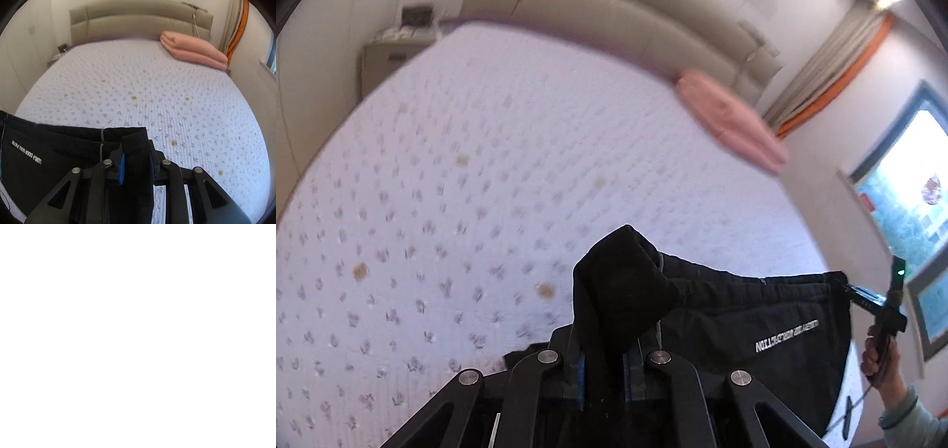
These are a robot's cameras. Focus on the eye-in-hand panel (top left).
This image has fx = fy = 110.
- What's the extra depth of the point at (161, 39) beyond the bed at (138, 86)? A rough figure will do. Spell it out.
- Forty-three centimetres.
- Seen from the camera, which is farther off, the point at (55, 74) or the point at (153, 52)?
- The point at (153, 52).
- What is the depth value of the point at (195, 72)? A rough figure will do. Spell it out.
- Sixty-one centimetres.
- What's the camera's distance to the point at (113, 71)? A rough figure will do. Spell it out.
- Fifty-four centimetres.
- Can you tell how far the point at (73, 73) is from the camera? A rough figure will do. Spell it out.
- Fifty-four centimetres.
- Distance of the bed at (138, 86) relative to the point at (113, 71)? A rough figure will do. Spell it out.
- Nineteen centimetres.
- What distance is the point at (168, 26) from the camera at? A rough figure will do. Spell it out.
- Eighty-eight centimetres.
